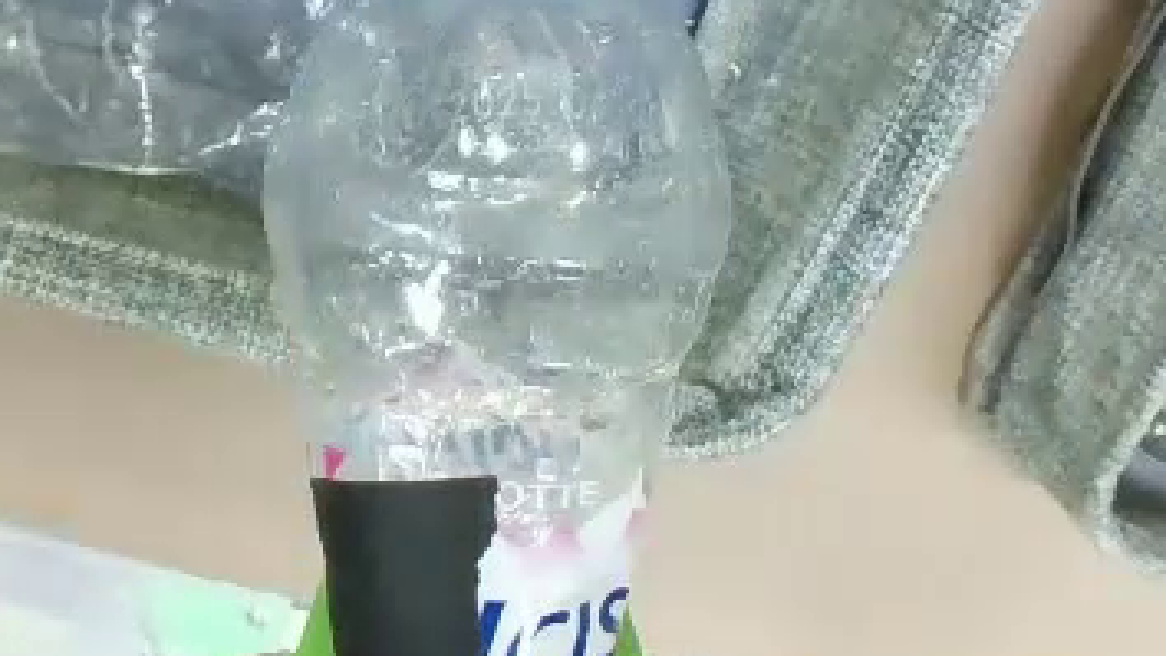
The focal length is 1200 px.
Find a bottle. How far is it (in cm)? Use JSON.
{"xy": [495, 182], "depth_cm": 10.4}
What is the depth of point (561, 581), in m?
0.111
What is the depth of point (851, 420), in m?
0.343
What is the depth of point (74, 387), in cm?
32.3
